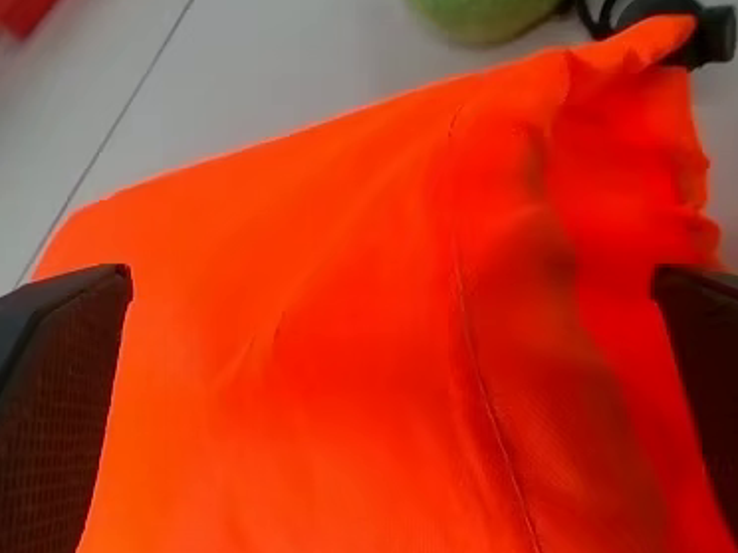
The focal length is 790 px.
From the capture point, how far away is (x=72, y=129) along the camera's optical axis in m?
0.321

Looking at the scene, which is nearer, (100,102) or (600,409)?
(600,409)

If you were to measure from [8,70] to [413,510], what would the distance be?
14.65 inches

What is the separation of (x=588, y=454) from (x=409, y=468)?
2.5 centimetres

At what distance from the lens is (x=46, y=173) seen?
0.315 meters

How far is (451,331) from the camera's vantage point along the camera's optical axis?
4.29 inches

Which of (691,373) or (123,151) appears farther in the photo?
(123,151)

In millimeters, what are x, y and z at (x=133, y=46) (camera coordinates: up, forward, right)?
(100, 328, -102)

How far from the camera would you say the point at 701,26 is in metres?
0.135

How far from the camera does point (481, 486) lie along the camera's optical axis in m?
0.101

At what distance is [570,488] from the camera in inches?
3.76

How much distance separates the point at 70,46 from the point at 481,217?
317 mm

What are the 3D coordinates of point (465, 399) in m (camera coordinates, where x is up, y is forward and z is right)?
(-0.016, 0.102, 0.012)

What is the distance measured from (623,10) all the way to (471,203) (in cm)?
9.8

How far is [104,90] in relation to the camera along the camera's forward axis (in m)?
0.323

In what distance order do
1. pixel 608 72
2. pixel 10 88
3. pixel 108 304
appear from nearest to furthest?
1. pixel 108 304
2. pixel 608 72
3. pixel 10 88

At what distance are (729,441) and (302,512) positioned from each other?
0.064 m

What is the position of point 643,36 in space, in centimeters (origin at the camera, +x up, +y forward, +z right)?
(3.8, 12.4, 4.3)

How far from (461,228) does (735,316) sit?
0.039m

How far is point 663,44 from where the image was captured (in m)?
0.124

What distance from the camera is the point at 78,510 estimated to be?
0.268ft

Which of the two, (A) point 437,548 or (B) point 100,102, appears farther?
(B) point 100,102

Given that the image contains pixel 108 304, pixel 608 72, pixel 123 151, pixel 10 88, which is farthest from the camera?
pixel 10 88
